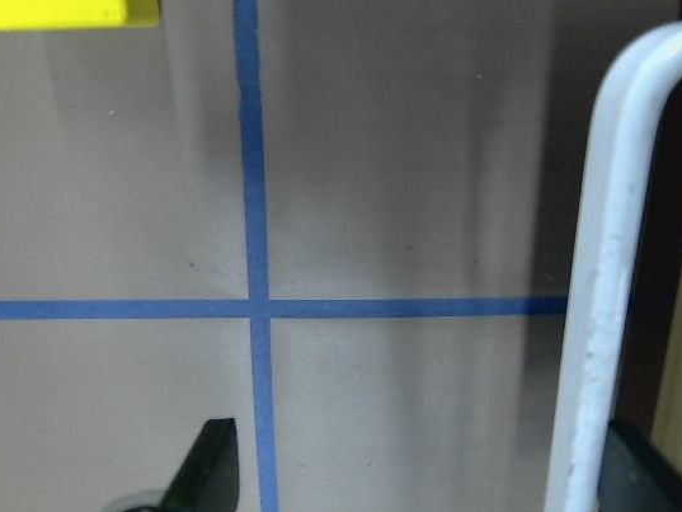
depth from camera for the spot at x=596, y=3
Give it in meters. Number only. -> 0.246
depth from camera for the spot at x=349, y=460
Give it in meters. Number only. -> 0.322
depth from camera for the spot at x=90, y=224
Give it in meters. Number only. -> 0.273
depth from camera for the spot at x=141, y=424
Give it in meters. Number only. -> 0.309
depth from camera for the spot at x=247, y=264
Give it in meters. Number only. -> 0.281
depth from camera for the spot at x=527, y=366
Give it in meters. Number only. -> 0.305
